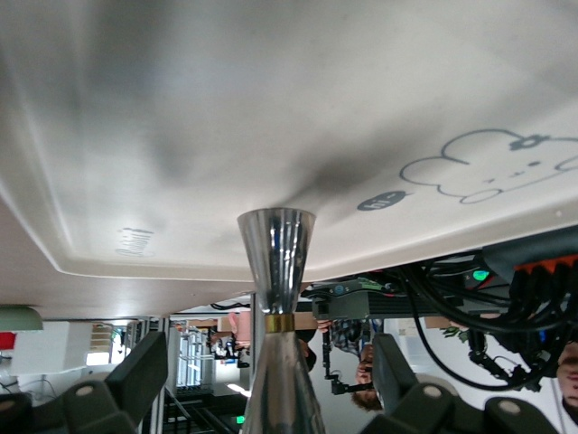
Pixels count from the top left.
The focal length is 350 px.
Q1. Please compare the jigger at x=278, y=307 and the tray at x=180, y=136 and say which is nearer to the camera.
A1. The tray sits closer.

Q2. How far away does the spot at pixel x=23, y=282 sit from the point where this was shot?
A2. The depth is 0.406 m.

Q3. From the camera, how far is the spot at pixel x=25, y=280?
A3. Somewhere near 0.390 m.

